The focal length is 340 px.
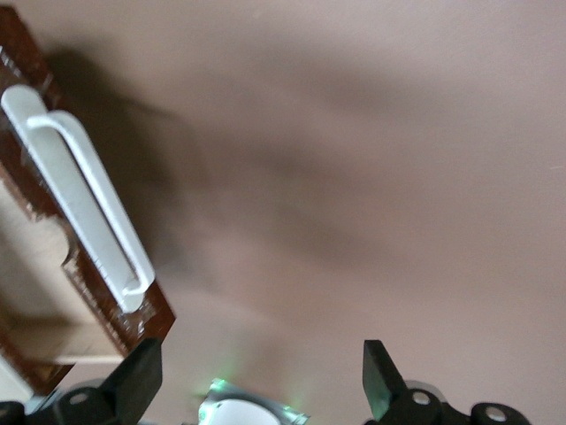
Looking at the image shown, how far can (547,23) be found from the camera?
281mm

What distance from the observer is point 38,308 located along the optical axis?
1.330ft

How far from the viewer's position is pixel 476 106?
32.5 centimetres

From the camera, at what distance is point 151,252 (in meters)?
0.531

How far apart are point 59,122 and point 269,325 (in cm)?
41.7

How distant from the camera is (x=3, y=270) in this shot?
1.246 ft

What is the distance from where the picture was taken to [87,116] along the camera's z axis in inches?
16.63

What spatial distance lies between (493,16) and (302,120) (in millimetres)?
189

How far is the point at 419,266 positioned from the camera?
17.26 inches

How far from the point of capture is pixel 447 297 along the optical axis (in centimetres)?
45.7

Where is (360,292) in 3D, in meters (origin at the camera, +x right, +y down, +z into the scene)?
(0.106, 0.106, 0.484)

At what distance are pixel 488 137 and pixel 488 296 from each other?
0.217m

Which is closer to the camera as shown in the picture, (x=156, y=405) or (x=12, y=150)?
(x=12, y=150)

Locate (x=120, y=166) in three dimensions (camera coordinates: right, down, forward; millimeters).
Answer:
(-219, -67, 454)

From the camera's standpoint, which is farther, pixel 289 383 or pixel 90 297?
pixel 289 383

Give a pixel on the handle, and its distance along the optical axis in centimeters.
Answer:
(84,209), 30.5 centimeters

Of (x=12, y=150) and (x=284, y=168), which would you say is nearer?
(x=12, y=150)

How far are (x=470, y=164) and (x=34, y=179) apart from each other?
406 millimetres
